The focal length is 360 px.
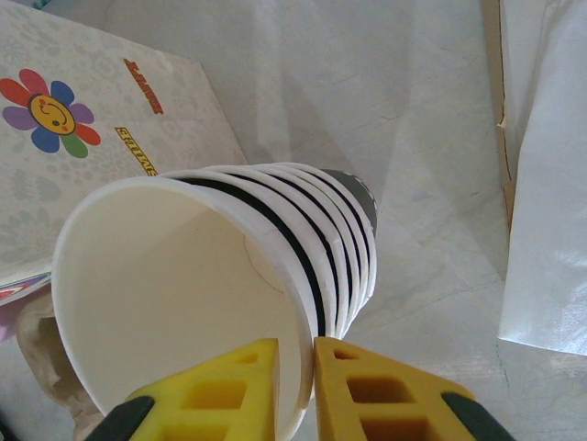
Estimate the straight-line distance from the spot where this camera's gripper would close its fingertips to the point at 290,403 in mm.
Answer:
17

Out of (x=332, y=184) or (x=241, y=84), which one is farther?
(x=241, y=84)

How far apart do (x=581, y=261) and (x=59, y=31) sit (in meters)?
0.279

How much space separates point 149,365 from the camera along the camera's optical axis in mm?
135

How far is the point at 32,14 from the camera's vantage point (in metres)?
0.164

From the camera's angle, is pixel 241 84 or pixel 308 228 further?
pixel 241 84

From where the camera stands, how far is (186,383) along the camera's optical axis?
2.69 inches

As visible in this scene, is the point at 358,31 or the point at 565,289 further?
the point at 358,31

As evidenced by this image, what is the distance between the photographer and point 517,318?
0.178 m

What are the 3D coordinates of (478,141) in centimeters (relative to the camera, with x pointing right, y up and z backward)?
(12.4, 5.3, -23.4)

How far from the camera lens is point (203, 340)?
0.155 metres

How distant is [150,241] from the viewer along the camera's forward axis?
138 mm

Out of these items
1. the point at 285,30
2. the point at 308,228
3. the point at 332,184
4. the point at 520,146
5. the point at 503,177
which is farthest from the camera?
the point at 285,30

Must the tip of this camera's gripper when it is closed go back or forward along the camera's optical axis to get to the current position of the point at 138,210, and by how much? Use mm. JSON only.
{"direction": "forward", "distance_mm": 28}

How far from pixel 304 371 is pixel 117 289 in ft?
0.260

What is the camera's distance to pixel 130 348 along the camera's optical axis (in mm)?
132

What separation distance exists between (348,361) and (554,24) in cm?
21.3

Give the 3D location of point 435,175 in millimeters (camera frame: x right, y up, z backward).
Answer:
(101, 32, -248)

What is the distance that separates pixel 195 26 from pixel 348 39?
12.5 cm

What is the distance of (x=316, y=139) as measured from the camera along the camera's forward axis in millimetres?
271

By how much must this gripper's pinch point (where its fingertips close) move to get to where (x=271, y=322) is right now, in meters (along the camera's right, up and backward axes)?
(-0.010, -0.014, -0.082)

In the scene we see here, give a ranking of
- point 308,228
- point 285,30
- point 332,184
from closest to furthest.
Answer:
point 308,228 < point 332,184 < point 285,30

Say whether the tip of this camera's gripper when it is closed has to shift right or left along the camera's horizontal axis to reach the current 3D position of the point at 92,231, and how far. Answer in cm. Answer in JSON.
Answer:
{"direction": "left", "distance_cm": 6.4}

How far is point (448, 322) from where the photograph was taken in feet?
0.877

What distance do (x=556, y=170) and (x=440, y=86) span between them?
0.293 feet

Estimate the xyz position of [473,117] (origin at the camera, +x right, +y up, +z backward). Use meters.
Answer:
(0.120, 0.068, -0.232)
